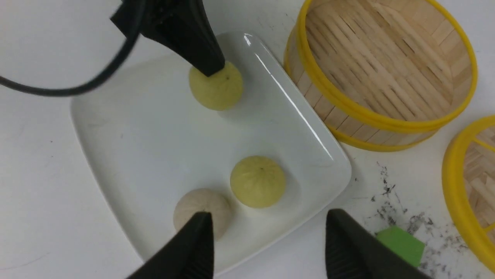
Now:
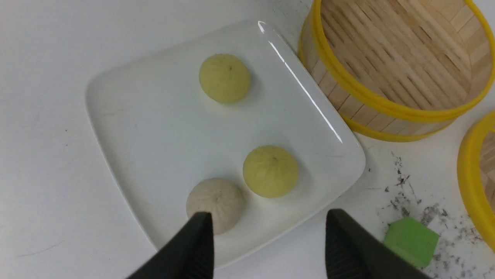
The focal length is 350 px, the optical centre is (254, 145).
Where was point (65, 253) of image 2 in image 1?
[49, 266]
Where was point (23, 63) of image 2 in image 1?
[8, 75]
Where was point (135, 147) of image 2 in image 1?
[121, 159]
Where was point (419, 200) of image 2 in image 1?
[405, 209]
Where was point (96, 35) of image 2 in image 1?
[83, 47]
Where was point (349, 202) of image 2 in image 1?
hidden
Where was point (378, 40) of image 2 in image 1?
[362, 53]
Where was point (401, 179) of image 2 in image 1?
[387, 189]
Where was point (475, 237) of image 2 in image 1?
[460, 245]
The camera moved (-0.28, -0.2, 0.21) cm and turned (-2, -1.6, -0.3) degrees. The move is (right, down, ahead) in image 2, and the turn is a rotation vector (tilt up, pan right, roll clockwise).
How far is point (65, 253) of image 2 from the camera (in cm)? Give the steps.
Match in image 1: (49, 266)
Lens distortion: small
Corrected for the turn = (49, 266) rotated by (2, 1.6, 0.3) degrees = (64, 250)
Disparity in y = 250 − 253 = -3 px, too small to triangulate
Depth by eye ≈ 31.4 cm
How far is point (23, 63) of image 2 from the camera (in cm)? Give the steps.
Match in image 1: (8, 75)
Lens distortion: small
Corrected for the turn = (8, 75) rotated by (2, 1.6, 0.3) degrees = (21, 62)
Disparity in x = 21 − 23 = -2 px, too small to triangulate
Depth by eye ≈ 37.9 cm
